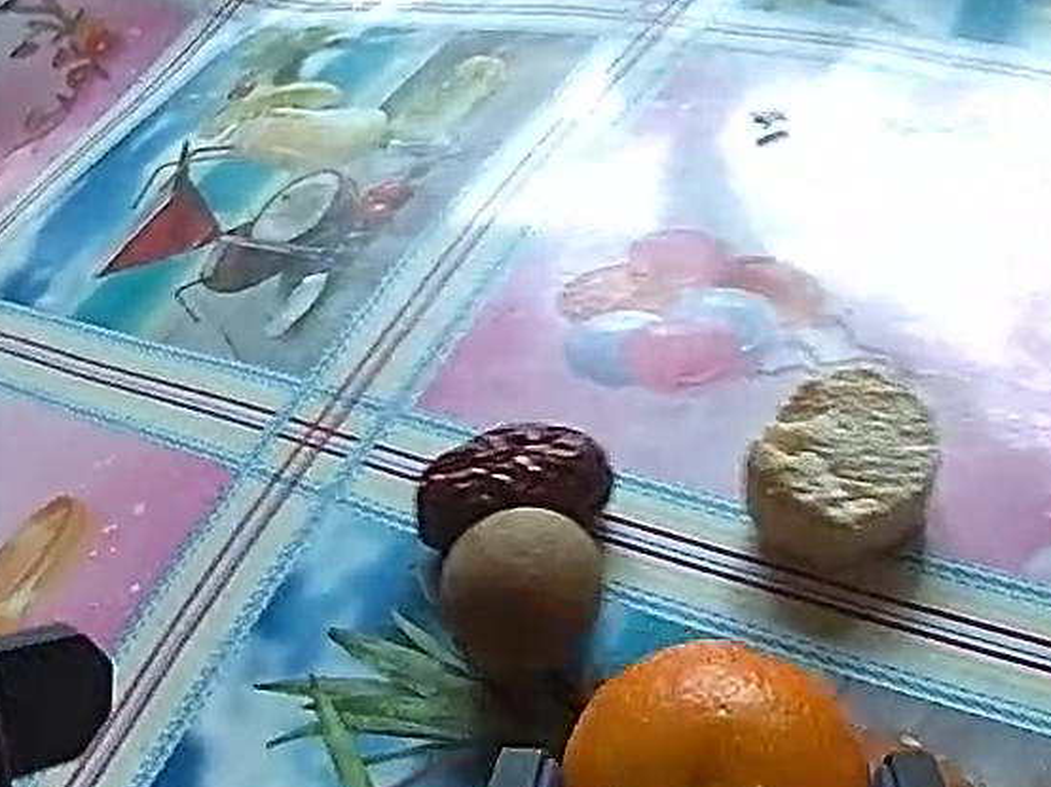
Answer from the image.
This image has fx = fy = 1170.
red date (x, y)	(516,471)
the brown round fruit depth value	0.15 metres.
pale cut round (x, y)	(843,461)
